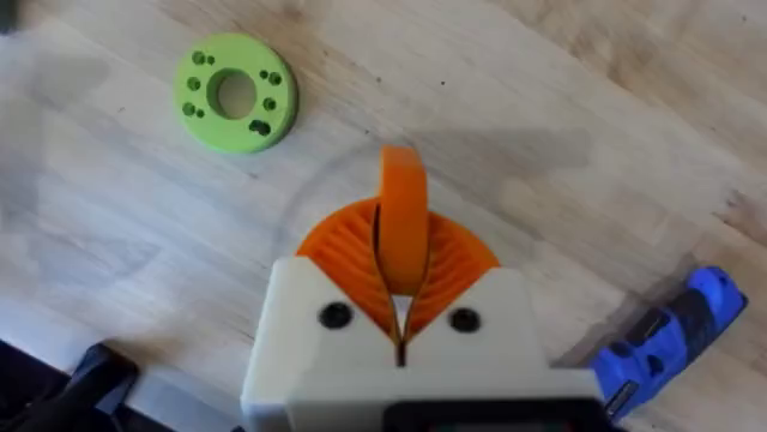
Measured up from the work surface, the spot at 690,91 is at 0.0 cm.
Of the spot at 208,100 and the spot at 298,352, the spot at 298,352 is higher.
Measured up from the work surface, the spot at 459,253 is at 21.7 cm.
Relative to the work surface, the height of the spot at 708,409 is 0.0 cm.
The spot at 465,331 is 24.9 cm above the work surface.
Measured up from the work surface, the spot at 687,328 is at 3.6 cm.
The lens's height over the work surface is 35.3 cm.
